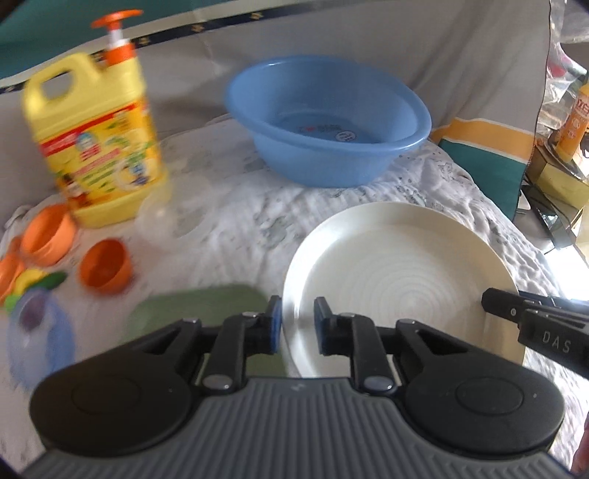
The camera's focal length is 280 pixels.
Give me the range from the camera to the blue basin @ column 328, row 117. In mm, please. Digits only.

449

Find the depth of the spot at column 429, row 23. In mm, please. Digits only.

336

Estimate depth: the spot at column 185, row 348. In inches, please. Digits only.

2.9

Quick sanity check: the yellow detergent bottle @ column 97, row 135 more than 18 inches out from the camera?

No.

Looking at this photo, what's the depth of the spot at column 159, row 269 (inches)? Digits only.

10.5

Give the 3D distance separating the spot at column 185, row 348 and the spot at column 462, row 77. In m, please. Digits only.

0.607

